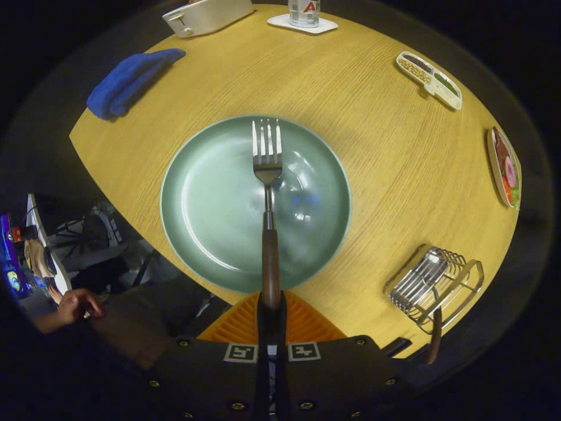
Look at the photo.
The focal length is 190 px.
1. Relative to the camera, is the spot at pixel (412, 300) farther off than the spot at pixel (384, 302)?
No
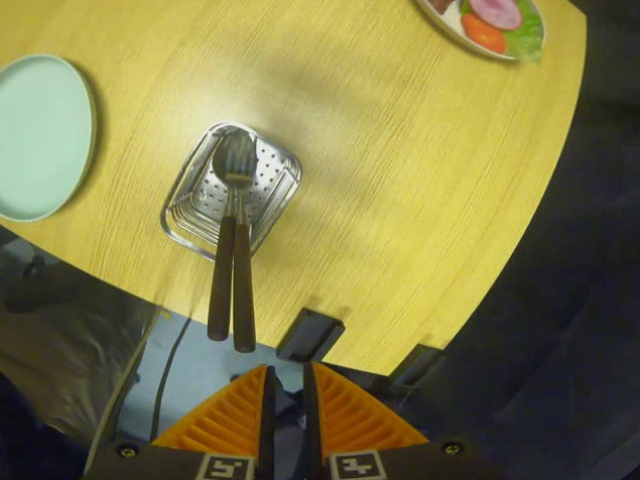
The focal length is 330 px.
2. Relative to the camera, is the spot at pixel (328, 360) farther off than the table at (284, 55)?
Yes
